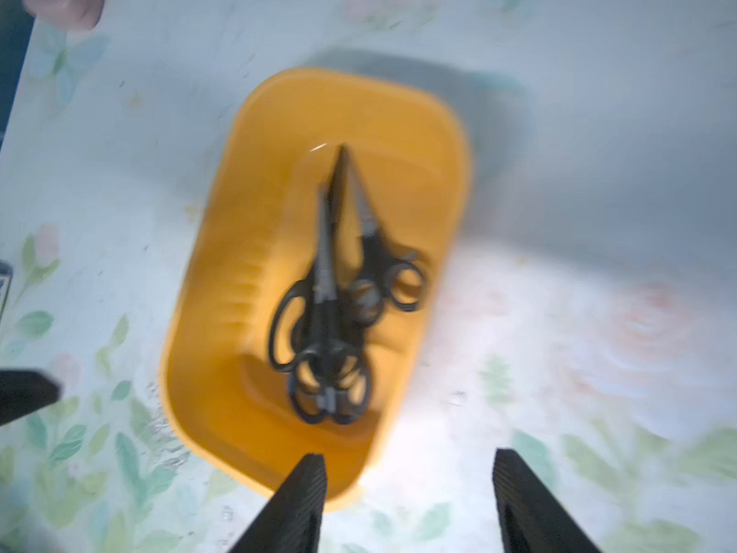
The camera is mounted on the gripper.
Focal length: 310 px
What's the distance from my viewpoint to the spot at (51,255)? No need to be exact. Tell me briefly.
Answer:
Approximately 37 cm.
What's the distance to the spot at (338,325) from the camera position? No need to be exact. Tell me briefly.
Answer:
Approximately 23 cm.
Measure the straight-line distance from the spot at (543,475) to the spot at (525,191). No need to be exact. Answer in a sentence.
Answer:
The distance is about 19 cm.
The spot at (362,103) — depth? No need to be exact. Tell me briefly.
Answer:
About 22 cm from the camera.
Please estimate how far the spot at (443,345) lies from the spot at (338,325). No need to be exact. Tell me briefly.
Answer:
About 8 cm apart.
distance from camera to the spot at (543,475)? No need to be exact. Tell me briefly.
Answer:
Somewhere near 20 cm.
Work out how far the spot at (443,345) is from the camera's viewpoint. No need to be exact. Tell me briefly.
Answer:
Depth: 23 cm.
What's the z-distance of the spot at (428,167) from the camera? No need to be exact. Tell me briefly.
Answer:
Approximately 24 cm.
